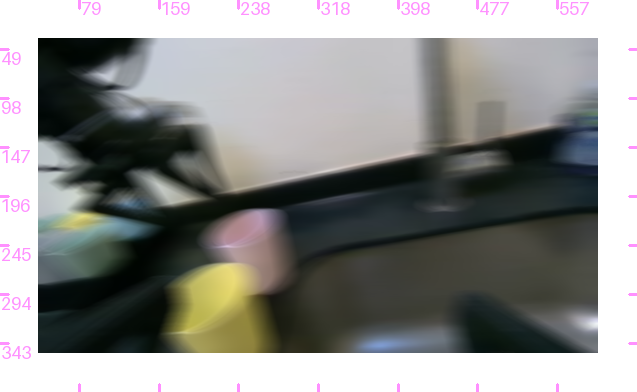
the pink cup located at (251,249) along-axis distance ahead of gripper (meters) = 0.166
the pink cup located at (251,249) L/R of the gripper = left
